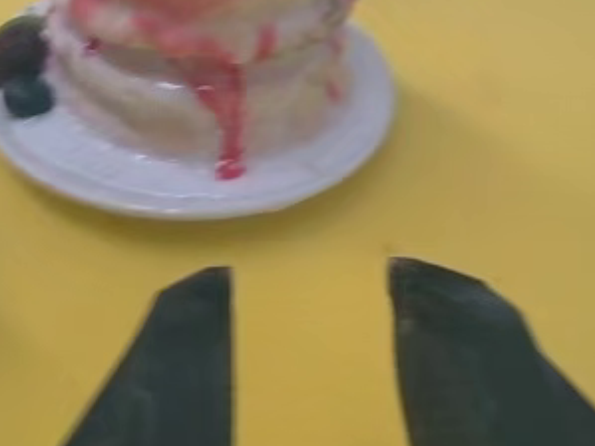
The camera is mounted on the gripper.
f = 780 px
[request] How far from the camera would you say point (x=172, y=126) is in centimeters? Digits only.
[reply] 19.1
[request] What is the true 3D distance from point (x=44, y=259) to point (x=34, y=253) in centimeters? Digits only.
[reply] 0.3
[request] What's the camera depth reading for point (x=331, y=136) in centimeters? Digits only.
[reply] 20.9
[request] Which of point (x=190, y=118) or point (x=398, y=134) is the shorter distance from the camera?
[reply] point (x=190, y=118)
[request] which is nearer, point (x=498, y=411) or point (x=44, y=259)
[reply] point (x=498, y=411)
